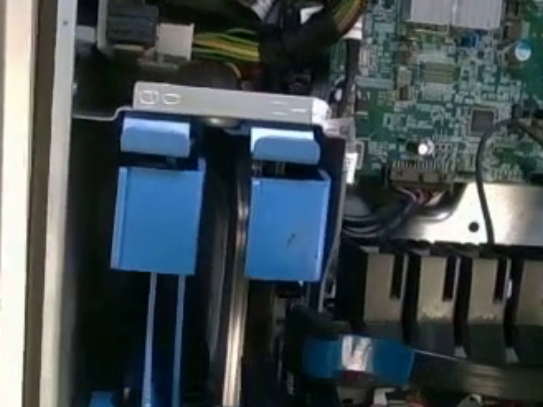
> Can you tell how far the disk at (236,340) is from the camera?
~17.8 centimeters
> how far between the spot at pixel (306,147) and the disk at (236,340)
~5.7 centimeters
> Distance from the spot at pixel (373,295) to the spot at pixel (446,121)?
~11.5 centimeters
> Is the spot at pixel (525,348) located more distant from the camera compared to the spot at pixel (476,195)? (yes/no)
No
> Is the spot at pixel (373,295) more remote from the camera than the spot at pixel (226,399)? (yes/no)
Yes
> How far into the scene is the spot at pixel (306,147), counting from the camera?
~16.0 centimeters
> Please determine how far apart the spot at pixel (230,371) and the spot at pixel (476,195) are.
~20.2 centimeters
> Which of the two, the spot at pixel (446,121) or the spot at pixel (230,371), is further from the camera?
The spot at pixel (446,121)
